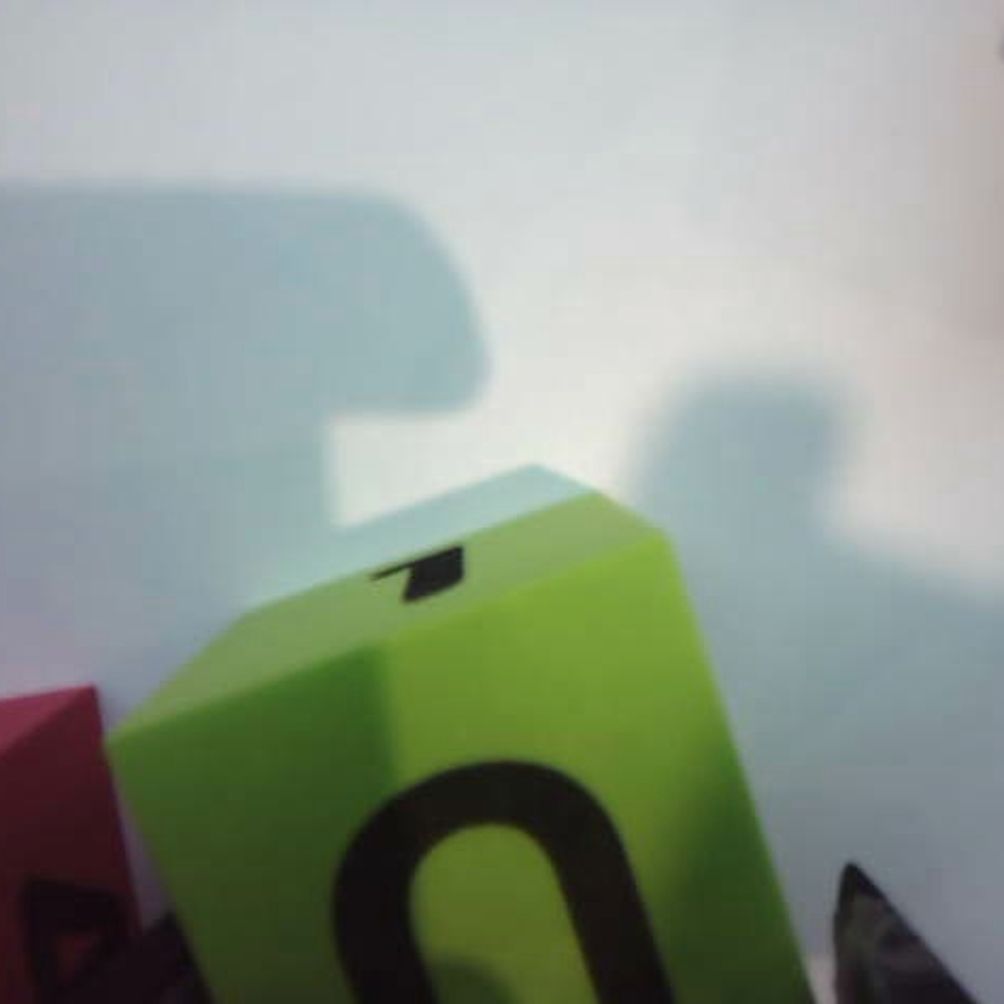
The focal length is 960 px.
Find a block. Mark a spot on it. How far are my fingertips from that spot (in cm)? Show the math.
Where the fingertips would meet: pixel (542, 900), depth ≈ 9.5 cm
Block: pixel (441, 788), depth ≈ 8.5 cm
Ahead = object depth - fingertip depth = 8.5 - 9.5 = -1.0 cm
Right of the fingertips ≈ -0.8 cm
Down from the fingertips ≈ -1.4 cm
Distance = sqrt(ahead^2 + right^2 + down^2) = sqrt((-1.0)^2 + (-0.8)^2 + (-1.4)^2) = 1.9 cm
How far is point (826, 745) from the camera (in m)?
0.14
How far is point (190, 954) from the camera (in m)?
0.08
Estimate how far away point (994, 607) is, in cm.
14.6
